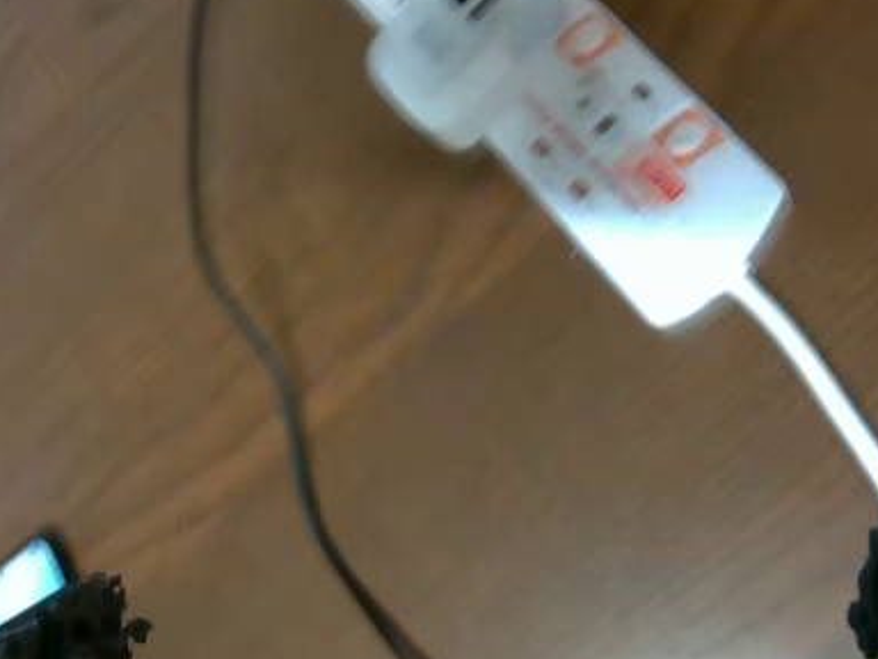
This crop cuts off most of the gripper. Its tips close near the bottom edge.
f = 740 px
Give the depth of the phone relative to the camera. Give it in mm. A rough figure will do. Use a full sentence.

Looking through the camera, the phone is about 370 mm away.

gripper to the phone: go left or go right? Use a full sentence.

For alignment with the phone, the direction of travel is left.

